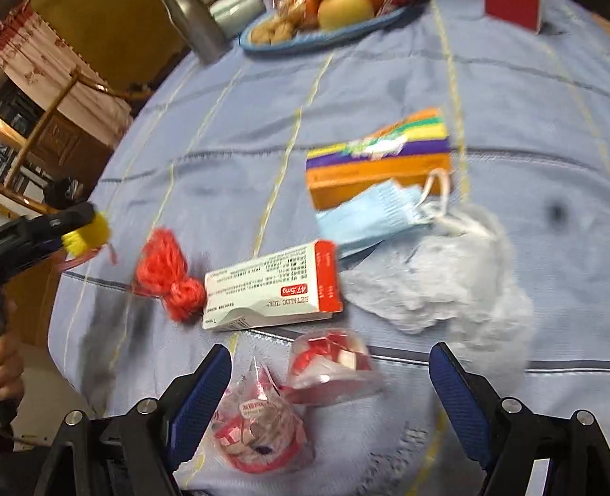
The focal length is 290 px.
How much is the distance from the surface at (152,186) to the surface at (165,152)? Measure in m. approx. 0.061 m
Estimate the distance between the camera and the surface at (287,222). Measure in m. approx. 0.235 m
depth check: the surface at (501,63) vs the surface at (152,186), which is farther the surface at (152,186)
Which is closer to the camera if you compare the surface at (301,121) and the surface at (222,50)? the surface at (301,121)
How far into the scene is the surface at (366,456), counting from the camera? Measure in m. approx. 0.142 m
